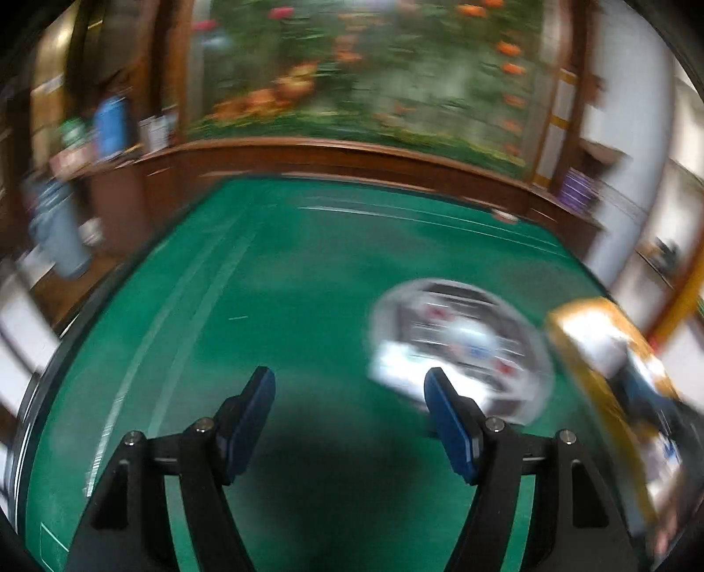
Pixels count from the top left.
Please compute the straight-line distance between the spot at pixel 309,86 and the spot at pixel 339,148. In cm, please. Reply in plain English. Best guess: 34.6 cm.
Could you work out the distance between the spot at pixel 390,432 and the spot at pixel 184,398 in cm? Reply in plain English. Around 15.8 cm.
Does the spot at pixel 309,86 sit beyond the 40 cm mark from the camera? yes
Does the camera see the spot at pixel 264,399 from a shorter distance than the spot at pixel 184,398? yes
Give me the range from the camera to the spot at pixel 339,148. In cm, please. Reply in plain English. I'd estimate 107.9 cm.
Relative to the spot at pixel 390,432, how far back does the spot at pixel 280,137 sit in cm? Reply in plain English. It's 89.2 cm deeper.
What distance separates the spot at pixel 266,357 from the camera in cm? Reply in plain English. 21.3 cm from the camera.
